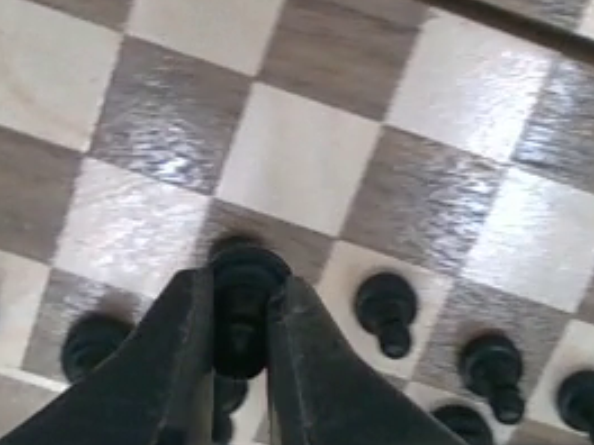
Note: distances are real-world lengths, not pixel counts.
As the crow flies, pixel (x=311, y=140) to pixel (x=142, y=185) is 4 cm.
The actual distance between pixel (x=174, y=239) and pixel (x=397, y=68) is close to 7 cm.
A string stretched from pixel (x=203, y=70) to pixel (x=493, y=117) would measure 7 cm.
The range from the camera to pixel (x=311, y=140) is 22 cm.
Seen from the camera, pixel (x=174, y=239) lies at a depth of 23 cm.
